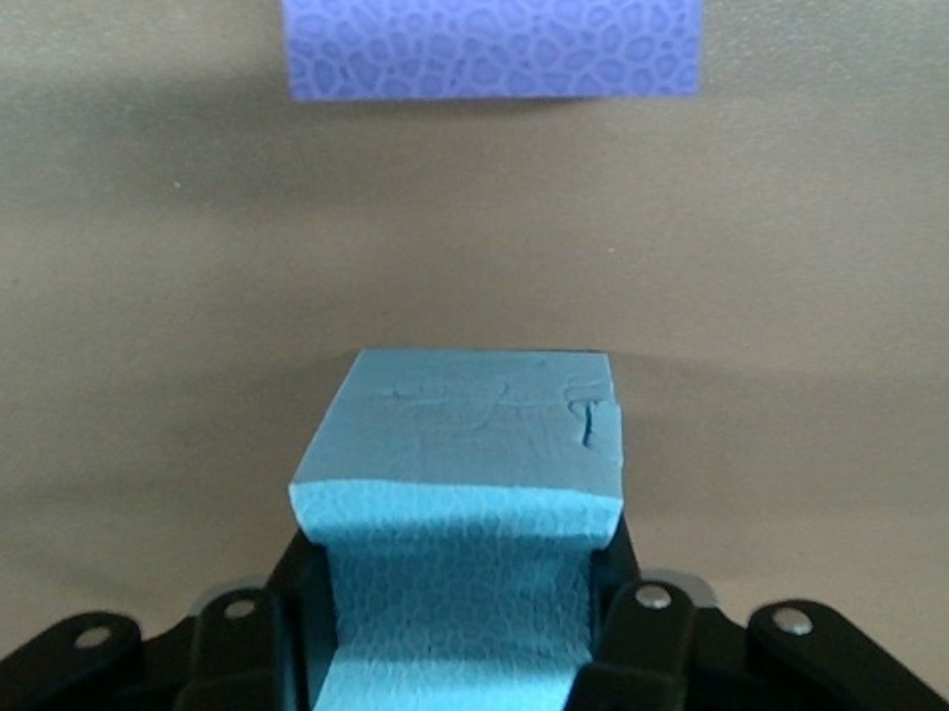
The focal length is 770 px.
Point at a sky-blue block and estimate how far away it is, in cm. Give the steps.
Position in the image: (455, 483)
Endpoints: (324, 545), (604, 545)
Size in the image = 604 − 324 = 280 px
Physical size ≈ 4.9 cm
Distance = focal length × physical size / size in the image = 770 × 4.9 / 280 = 13.5 cm
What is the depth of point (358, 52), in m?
0.104
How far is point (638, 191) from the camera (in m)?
0.169
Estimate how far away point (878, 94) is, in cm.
16.3
